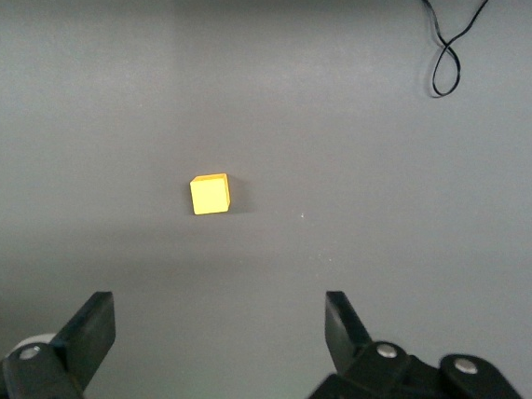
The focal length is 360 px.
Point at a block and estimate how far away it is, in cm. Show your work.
Location: (210, 189)
Opposite edges: (208, 175), (212, 212)
Size in the image = √((212 − 208)² + (212 − 175)²) = 37 px
Physical size ≈ 5.5 cm
Distance = focal length × physical size / size in the image = 360 × 5.5 / 37 = 53.5 cm
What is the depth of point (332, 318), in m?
0.139
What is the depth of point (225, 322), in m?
0.616
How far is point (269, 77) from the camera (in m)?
0.549
